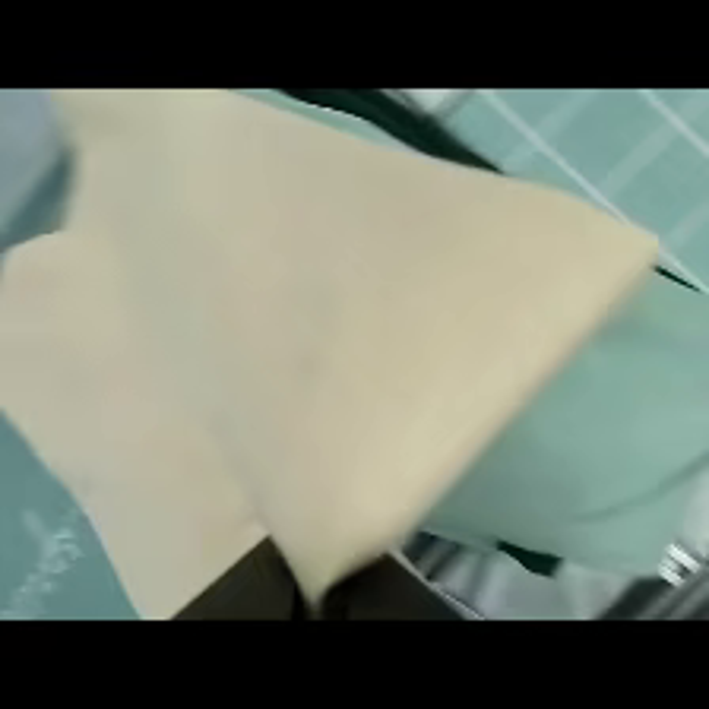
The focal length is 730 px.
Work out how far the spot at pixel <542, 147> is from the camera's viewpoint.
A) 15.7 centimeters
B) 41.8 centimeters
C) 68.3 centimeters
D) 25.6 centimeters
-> B)
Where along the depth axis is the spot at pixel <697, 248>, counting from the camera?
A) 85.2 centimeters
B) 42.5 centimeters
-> B)
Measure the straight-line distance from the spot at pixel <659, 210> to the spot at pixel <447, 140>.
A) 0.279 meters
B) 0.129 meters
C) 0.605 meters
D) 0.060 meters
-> B)
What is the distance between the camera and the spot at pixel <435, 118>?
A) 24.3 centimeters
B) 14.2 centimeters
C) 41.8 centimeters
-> C)
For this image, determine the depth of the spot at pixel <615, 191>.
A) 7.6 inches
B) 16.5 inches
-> B)
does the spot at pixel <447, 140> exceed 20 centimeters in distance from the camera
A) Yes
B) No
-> A)
